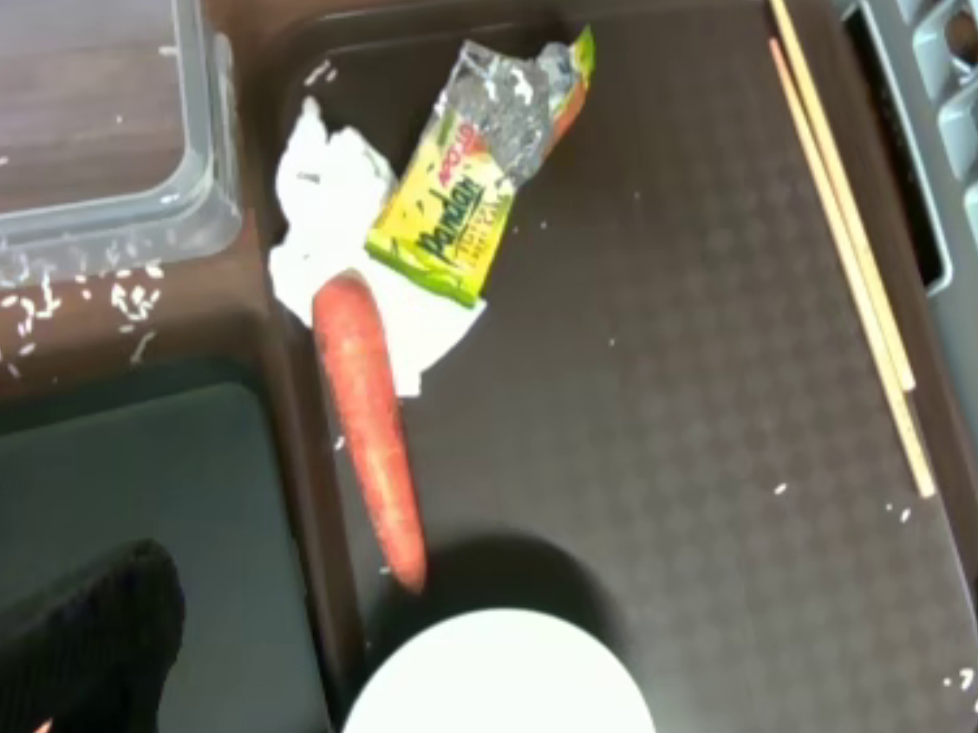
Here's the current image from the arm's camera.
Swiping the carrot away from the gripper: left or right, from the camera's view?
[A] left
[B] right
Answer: [A]
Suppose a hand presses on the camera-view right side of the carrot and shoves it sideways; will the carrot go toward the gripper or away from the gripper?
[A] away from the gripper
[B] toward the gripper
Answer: [A]
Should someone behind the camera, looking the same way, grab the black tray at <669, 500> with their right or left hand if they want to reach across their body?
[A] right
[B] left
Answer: [B]
